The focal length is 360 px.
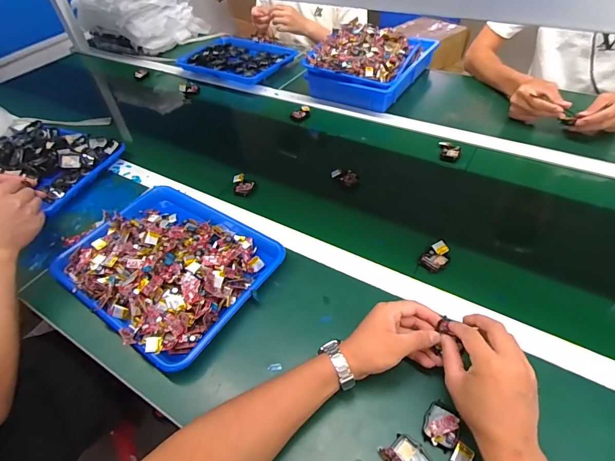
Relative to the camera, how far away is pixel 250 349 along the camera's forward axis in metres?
0.492

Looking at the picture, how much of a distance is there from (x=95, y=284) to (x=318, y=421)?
1.240ft

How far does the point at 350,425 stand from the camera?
0.420m

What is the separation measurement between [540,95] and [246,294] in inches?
28.97

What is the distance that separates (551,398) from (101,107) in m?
1.574

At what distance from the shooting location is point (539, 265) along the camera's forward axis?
101.1 centimetres

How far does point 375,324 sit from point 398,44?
82.3 centimetres

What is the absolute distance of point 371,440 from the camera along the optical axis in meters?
0.408

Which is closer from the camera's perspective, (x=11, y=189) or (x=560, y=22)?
(x=560, y=22)

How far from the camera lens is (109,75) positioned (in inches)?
52.35

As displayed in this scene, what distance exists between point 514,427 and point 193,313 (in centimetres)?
39.5

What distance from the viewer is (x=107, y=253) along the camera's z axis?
59.8 cm

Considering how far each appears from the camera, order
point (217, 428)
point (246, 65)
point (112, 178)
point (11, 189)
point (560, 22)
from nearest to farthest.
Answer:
1. point (560, 22)
2. point (217, 428)
3. point (11, 189)
4. point (112, 178)
5. point (246, 65)

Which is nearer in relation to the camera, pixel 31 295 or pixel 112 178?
pixel 31 295

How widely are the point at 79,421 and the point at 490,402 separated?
685 millimetres

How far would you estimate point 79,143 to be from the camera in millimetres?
819

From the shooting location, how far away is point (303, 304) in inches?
21.01

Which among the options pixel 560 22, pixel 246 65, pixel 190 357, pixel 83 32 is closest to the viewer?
pixel 560 22

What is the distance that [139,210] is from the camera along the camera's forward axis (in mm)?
681

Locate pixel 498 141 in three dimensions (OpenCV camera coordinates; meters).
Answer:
(0.403, -0.186, 0.757)

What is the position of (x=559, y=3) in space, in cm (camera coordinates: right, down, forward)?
(19.2, -17.2, 27.3)

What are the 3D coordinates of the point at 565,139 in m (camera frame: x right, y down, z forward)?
(0.569, -0.199, 0.791)
